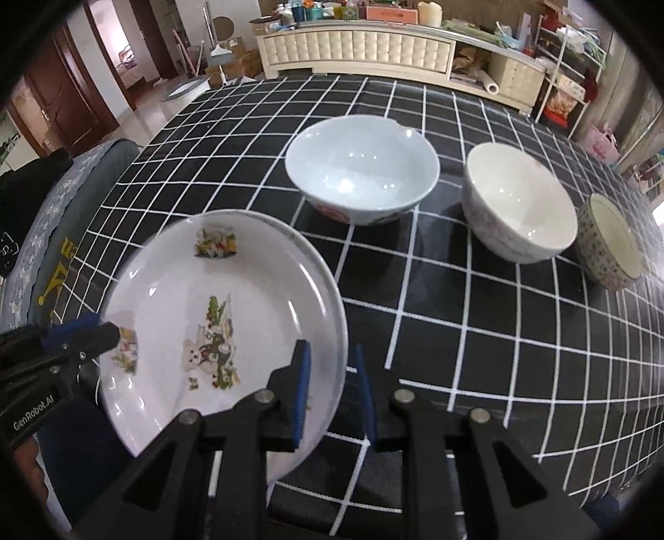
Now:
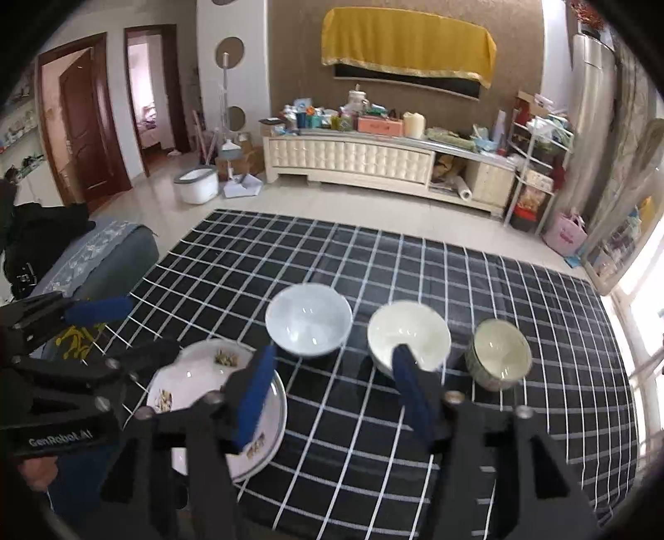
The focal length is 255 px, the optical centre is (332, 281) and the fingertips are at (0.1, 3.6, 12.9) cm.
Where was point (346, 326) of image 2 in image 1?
[430, 177]
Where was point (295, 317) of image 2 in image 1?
[336, 164]
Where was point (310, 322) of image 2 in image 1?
[362, 173]
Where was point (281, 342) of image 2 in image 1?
[318, 193]
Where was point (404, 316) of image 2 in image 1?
[498, 170]
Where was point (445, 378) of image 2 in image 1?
[555, 267]
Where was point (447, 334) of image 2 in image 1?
[564, 202]
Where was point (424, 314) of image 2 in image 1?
[526, 169]
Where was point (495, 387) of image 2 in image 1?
[613, 285]
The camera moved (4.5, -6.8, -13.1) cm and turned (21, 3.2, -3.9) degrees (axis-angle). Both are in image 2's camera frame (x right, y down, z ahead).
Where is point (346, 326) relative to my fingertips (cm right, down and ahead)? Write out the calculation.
Match in image 1: (430, 177)
Lens distortion: too large to triangulate
Depth ~ 30.8 cm
Right of the camera = (x - centre x) * depth / focal length = (346 - 332) * 30.8 / 255 = 1.7 cm
Down from the camera = (y - centre y) * depth / focal length = (326 - 281) * 30.8 / 255 = 5.4 cm
From the fingertips = (right, down, depth) - fingertips = (1.7, 5.4, 30.8) - (0.1, 3.6, 12.9) = (1.6, 1.8, 17.9) cm
Is that point where the fingertips would close? no
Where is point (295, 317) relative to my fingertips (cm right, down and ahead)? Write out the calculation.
Match in image 1: (336, 164)
Lens distortion: too large to triangulate
Depth ~ 34.4 cm
Right of the camera = (x - centre x) * depth / focal length = (295 - 332) * 34.4 / 255 = -5.0 cm
Down from the camera = (y - centre y) * depth / focal length = (317 - 281) * 34.4 / 255 = 4.9 cm
From the fingertips = (right, down, depth) - fingertips = (-5.0, 4.9, 34.4) - (0.1, 3.6, 12.9) = (-5.1, 1.3, 21.5) cm
Is that point where the fingertips would close? no
